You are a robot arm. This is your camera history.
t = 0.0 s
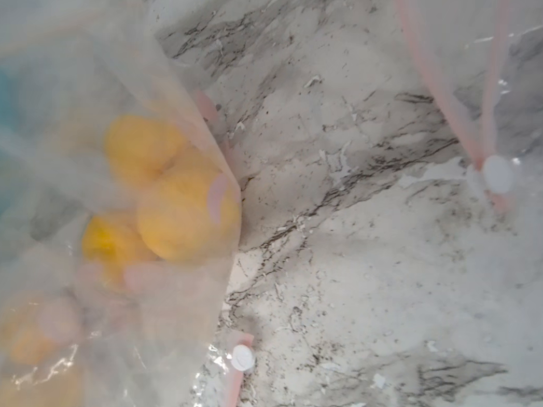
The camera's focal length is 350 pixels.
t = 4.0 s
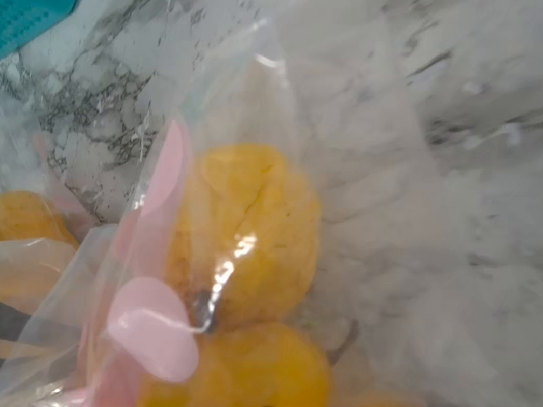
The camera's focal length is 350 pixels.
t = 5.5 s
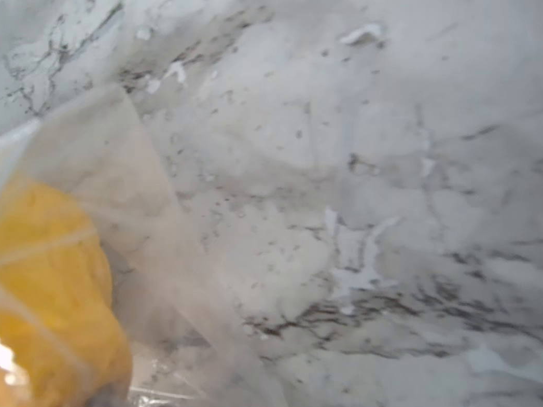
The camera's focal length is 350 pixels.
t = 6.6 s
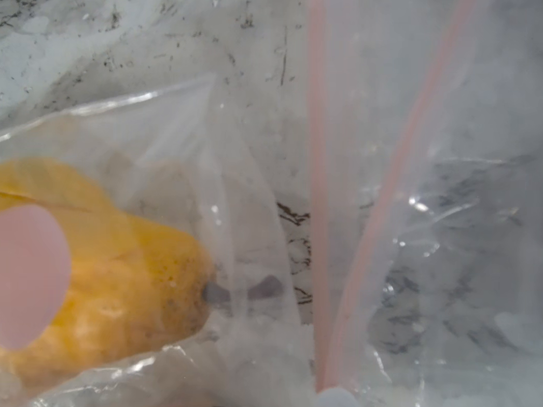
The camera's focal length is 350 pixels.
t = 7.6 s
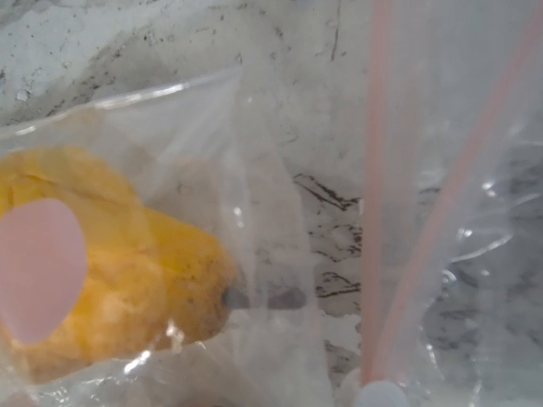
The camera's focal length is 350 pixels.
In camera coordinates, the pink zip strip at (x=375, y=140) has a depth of 13 centimetres.
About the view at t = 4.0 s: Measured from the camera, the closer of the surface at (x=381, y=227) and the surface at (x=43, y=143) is the surface at (x=381, y=227).
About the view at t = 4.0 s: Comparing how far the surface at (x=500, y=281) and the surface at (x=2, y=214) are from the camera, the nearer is the surface at (x=500, y=281).
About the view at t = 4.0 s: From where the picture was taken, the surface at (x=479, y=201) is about 14 centimetres away.
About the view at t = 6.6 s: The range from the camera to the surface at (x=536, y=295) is 13 centimetres.
